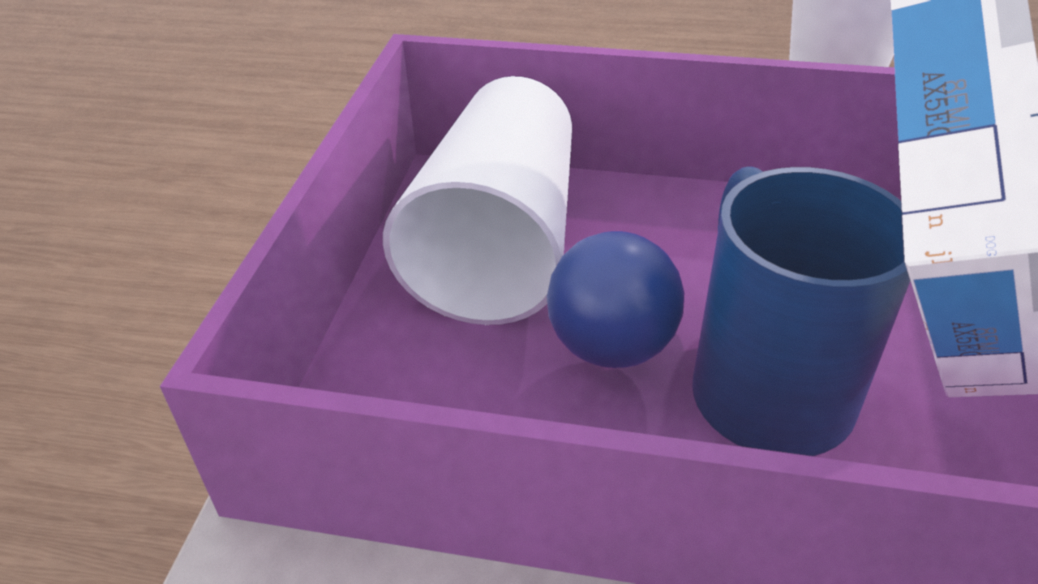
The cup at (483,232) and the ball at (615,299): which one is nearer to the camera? the ball
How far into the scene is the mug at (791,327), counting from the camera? 29.4 centimetres
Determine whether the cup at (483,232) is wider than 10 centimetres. no
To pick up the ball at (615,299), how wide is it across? 5.4 centimetres
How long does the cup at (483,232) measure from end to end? 12.8 centimetres
